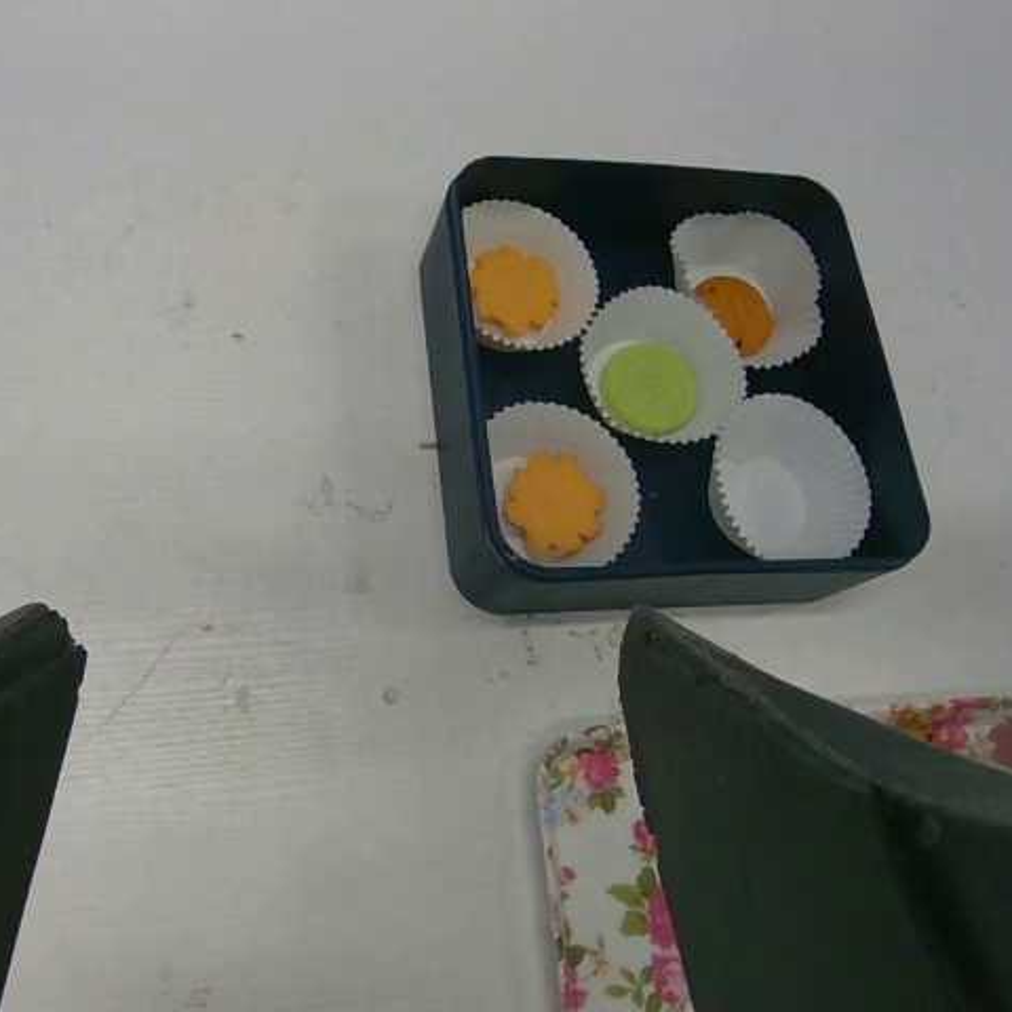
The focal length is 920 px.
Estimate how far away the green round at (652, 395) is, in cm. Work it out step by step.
True size ≈ 4.4 cm
Opposite edges: (620, 353), (679, 430)
Apparent size = √((679 − 620)² + (430 − 353)²) = 97 px
Depth = focal length × true size / apparent size = 920 × 4.4 / 97 = 41.7 cm
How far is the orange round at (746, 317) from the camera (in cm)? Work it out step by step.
True size ≈ 4.0 cm
Opposite edges: (715, 277), (765, 343)
Apparent size = √((765 − 715)² + (343 − 277)²) = 83 px
Depth = focal length × true size / apparent size = 920 × 4.0 / 83 = 44.3 cm
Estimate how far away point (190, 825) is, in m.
0.333
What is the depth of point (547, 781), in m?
0.356
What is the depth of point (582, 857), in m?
0.350
